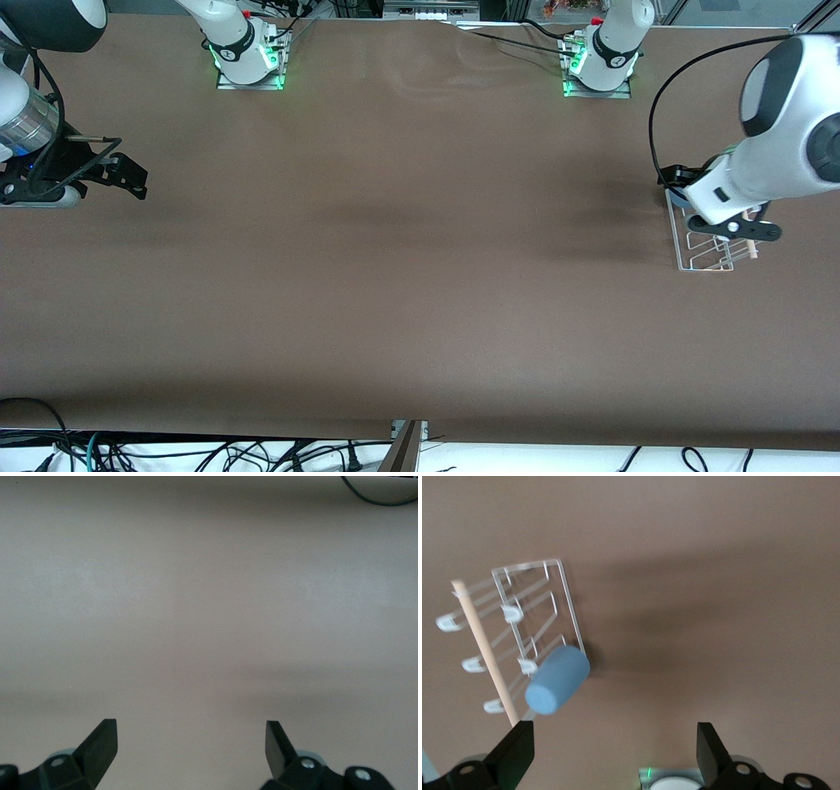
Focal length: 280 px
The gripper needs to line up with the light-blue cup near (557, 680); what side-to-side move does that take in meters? left: 0.11
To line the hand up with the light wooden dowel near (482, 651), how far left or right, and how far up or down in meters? left: 0.19, up: 0.01
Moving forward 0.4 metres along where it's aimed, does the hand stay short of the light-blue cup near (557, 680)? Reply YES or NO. NO
